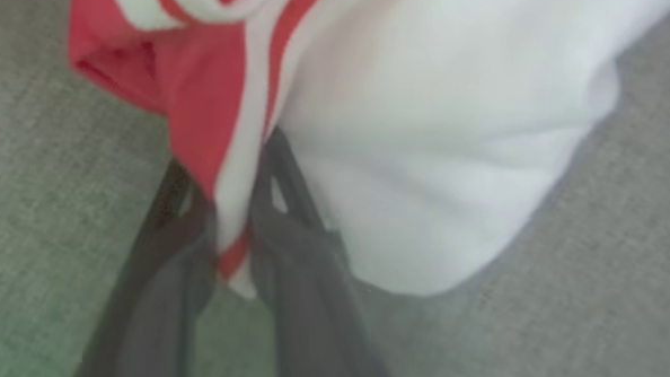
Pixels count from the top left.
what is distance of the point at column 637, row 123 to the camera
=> Approx. 11.5 centimeters
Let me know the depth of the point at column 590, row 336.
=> Approx. 12.4 centimeters
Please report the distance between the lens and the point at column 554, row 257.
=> Approx. 12.0 centimeters
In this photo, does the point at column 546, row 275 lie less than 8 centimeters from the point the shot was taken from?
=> No
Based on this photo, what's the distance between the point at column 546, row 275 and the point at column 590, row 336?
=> Approx. 1.6 centimeters
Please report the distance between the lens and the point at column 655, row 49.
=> Approx. 11.4 centimeters
